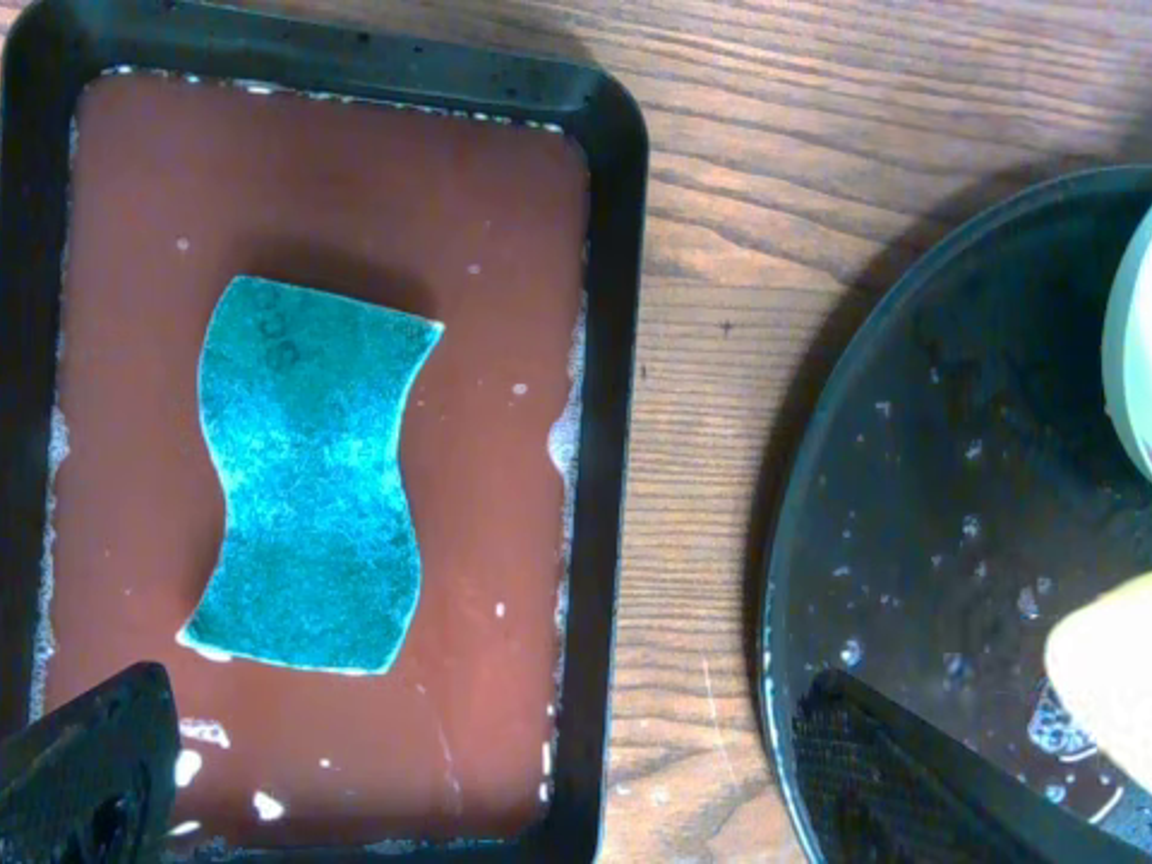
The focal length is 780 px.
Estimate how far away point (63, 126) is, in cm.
24.0
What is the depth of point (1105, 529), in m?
0.331
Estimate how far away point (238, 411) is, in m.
0.238
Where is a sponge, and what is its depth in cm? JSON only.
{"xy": [306, 481], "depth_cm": 24.1}
